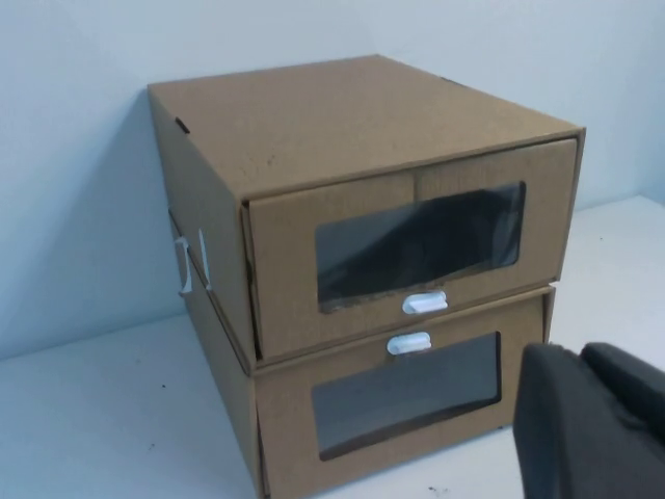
Prompt: How far does pixel (x=190, y=395) lie from the point of view of this shot?
Response: 24.9 inches

Prompt: So how far away from us is pixel (x=349, y=63) in this picture?
Response: 27.1 inches

Prompt: is pixel (x=181, y=352) further away than 50 inches from cam
Response: No

Prompt: Would pixel (x=334, y=331) be farther from the viewpoint than pixel (x=50, y=226)?
Response: No

